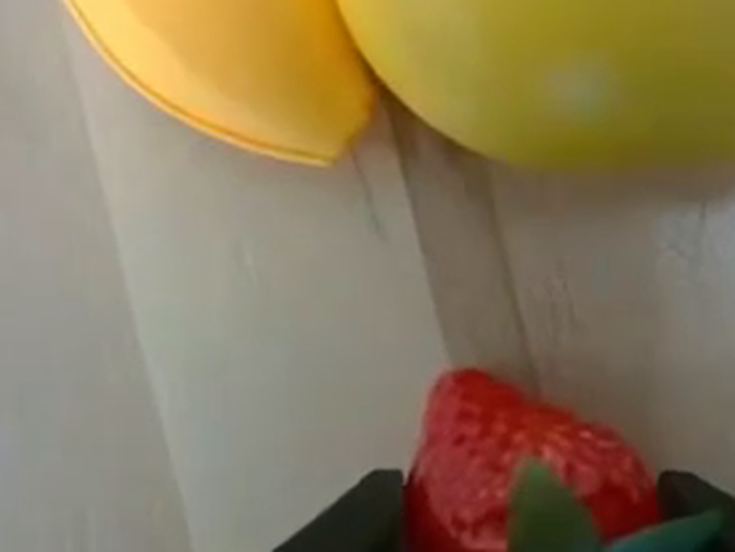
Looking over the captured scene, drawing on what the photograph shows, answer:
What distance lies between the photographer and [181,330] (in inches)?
4.99

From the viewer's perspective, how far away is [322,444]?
0.396 ft

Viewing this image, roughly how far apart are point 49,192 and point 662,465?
0.096 m

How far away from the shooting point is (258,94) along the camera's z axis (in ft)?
0.337

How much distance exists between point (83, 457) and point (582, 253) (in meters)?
0.079

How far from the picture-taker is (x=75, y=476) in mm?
130

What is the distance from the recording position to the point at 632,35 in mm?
83

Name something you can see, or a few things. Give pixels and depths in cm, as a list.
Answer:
- strawberry [510,524]: 9.0 cm
- banana [192,6]: 10.0 cm
- lemon [563,17]: 8.2 cm

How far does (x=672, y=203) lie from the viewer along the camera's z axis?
109 millimetres

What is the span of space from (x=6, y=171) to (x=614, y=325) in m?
0.091

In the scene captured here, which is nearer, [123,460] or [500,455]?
[500,455]

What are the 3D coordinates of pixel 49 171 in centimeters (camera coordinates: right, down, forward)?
(-4.6, -1.5, 13.3)

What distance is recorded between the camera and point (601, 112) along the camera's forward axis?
8.6cm

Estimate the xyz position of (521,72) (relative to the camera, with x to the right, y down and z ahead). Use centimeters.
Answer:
(1.5, -2.0, 8.5)

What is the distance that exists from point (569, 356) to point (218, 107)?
0.177 feet

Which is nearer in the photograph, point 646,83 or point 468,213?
point 646,83

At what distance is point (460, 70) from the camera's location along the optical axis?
3.41 inches

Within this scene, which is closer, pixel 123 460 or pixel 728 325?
pixel 728 325
